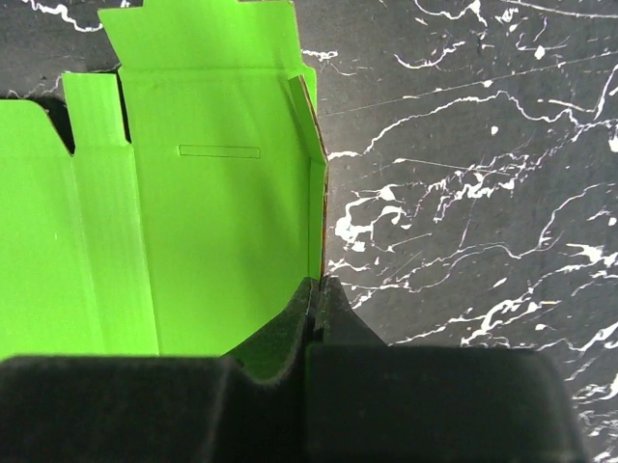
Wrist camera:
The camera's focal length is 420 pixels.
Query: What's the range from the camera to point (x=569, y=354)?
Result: 12.2 inches
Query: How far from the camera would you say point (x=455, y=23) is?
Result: 8.3 inches
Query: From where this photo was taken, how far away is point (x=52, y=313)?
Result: 7.5 inches
